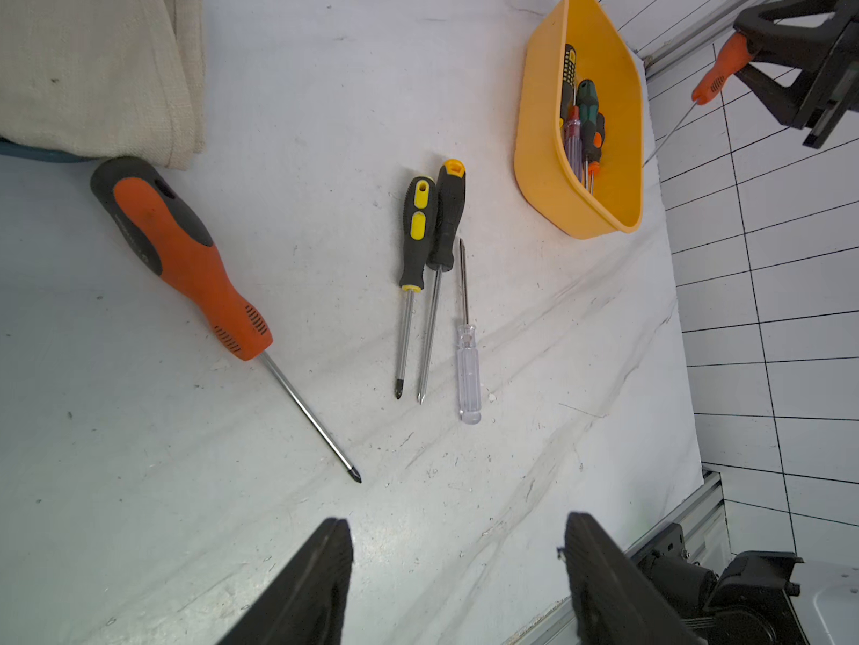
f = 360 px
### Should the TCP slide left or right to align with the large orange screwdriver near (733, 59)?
right

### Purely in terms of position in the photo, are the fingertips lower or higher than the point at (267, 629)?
higher

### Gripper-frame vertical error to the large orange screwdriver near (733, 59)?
up: 0.133 metres

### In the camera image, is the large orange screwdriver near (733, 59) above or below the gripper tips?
above

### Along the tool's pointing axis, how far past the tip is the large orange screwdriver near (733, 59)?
roughly 0.274 metres

